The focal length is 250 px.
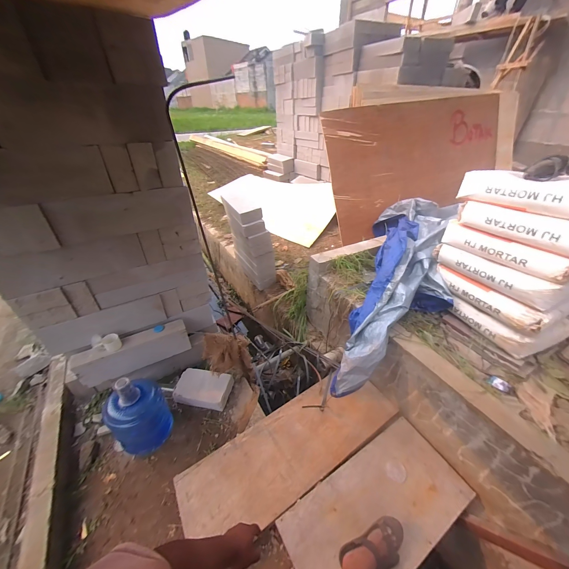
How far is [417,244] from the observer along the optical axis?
1556 millimetres

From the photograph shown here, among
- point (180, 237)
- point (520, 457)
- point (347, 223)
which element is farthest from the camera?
point (347, 223)

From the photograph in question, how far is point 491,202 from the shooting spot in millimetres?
1107

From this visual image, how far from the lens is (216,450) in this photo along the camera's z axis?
126.0 cm

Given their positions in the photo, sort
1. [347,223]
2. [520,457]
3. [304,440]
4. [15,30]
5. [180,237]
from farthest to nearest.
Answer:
1. [347,223]
2. [180,237]
3. [304,440]
4. [520,457]
5. [15,30]

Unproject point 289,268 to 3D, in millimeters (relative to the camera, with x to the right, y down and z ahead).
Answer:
(53, -156, 2470)

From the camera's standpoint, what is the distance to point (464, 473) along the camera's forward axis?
115.3cm

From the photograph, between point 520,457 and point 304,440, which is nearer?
point 520,457

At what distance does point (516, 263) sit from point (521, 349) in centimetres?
41.8

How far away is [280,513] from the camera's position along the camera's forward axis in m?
1.050

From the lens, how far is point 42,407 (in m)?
1.222

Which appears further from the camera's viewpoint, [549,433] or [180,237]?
[180,237]

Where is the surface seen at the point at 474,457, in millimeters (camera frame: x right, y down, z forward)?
(851, 777, 1103)

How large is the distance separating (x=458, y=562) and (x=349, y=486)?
0.694m

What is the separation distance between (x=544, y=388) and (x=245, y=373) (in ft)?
5.058

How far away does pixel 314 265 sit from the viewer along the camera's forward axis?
72.30 inches

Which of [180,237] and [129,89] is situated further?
[180,237]

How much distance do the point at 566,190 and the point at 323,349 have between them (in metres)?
1.462

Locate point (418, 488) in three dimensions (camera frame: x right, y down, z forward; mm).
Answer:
(606, 927, 1116)

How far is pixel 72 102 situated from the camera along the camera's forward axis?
98.3 cm

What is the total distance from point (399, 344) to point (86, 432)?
1640 mm

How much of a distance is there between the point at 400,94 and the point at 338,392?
2549 mm

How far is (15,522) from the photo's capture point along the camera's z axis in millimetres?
913
